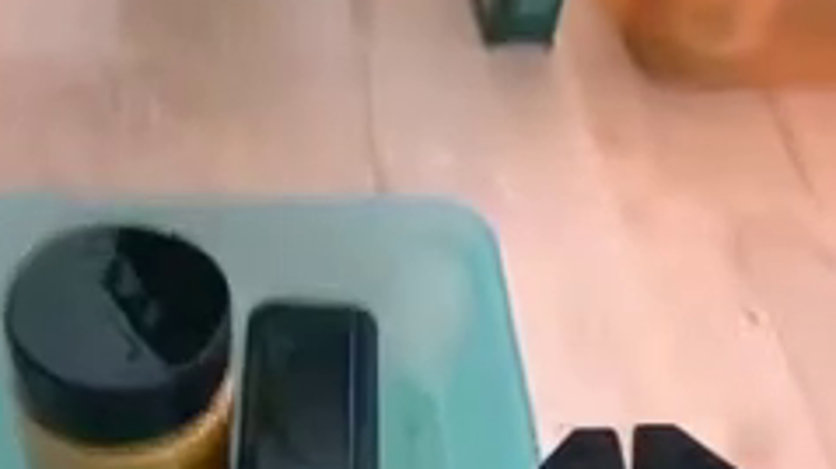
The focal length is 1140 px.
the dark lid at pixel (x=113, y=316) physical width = 4.2cm
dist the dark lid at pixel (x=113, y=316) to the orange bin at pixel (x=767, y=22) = 33.9cm
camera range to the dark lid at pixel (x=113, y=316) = 22.7cm
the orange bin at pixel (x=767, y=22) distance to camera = 48.4cm
